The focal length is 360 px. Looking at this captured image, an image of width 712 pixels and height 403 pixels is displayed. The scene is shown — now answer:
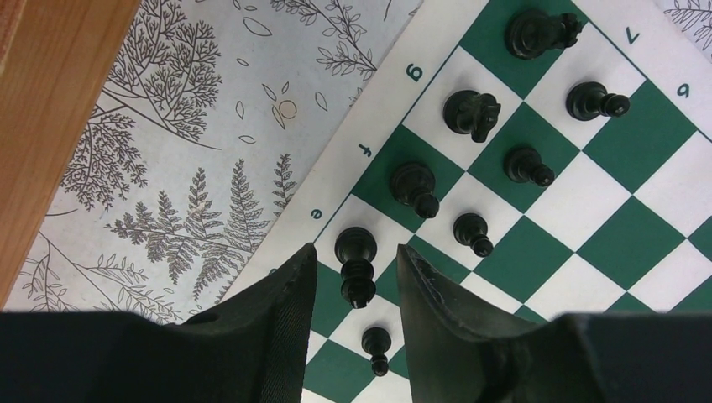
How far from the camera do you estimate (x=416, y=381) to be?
98 mm

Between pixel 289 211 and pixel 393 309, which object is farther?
pixel 393 309

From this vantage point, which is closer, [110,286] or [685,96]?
[685,96]

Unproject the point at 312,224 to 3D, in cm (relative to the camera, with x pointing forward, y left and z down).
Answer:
(16.7, 2.1, 0.9)

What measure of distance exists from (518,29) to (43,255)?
0.228m

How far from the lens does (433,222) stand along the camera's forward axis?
16.9 centimetres

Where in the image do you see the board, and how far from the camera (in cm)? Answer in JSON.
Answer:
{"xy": [588, 211], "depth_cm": 17.1}

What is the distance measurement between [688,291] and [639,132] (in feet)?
0.330

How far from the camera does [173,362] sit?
0.041 meters

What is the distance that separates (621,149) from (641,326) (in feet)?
0.530

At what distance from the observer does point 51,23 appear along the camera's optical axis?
101mm

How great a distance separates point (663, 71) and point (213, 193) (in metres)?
0.198

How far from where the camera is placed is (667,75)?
0.150 m

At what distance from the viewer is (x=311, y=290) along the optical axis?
0.419 ft

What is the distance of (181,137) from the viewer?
150 mm

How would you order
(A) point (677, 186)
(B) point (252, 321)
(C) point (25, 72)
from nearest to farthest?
(B) point (252, 321)
(C) point (25, 72)
(A) point (677, 186)

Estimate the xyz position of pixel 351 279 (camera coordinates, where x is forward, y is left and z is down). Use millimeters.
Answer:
(152, 3, 31)

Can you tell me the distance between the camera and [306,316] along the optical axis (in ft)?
0.379
